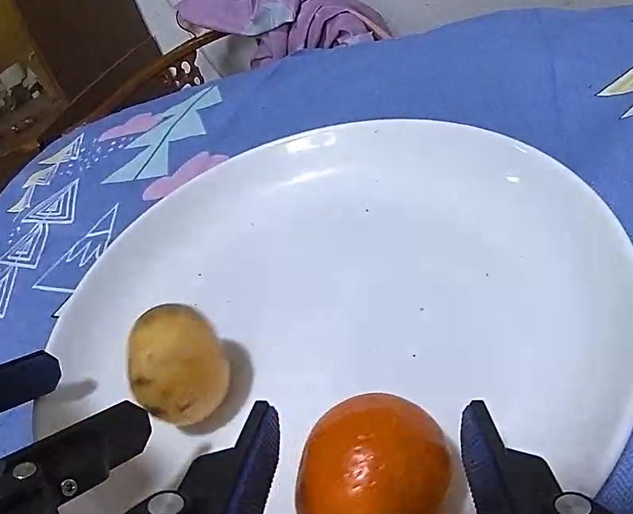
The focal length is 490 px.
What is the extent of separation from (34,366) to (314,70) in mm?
340

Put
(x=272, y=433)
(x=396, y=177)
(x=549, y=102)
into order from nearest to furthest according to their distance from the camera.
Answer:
(x=272, y=433) → (x=396, y=177) → (x=549, y=102)

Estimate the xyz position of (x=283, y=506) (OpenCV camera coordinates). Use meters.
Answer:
(-0.013, 0.086, 0.153)

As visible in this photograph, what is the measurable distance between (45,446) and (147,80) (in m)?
1.07

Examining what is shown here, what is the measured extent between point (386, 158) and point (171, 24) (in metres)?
1.30

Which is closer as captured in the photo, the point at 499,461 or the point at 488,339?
the point at 499,461

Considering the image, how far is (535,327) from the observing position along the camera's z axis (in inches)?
6.89

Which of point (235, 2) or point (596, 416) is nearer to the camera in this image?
point (596, 416)

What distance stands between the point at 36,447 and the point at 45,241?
0.34 meters

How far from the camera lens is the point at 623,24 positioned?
330 mm

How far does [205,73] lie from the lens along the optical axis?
130.2 centimetres

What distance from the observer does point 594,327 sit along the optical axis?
0.15 m

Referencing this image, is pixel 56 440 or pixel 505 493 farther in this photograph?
pixel 56 440

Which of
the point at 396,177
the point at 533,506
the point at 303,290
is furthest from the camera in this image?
the point at 396,177

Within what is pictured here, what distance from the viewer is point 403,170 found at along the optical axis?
0.26 meters

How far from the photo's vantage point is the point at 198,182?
280 mm

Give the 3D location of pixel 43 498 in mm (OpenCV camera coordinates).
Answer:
(-70, 58, 96)

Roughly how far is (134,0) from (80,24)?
246 mm

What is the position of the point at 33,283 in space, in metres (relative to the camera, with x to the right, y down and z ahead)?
(-0.235, 0.017, 0.354)

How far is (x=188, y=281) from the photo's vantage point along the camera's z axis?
0.843ft

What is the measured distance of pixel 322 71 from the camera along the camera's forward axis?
0.41 m

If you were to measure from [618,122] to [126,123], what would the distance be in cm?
47.4

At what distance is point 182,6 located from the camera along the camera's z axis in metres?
0.98
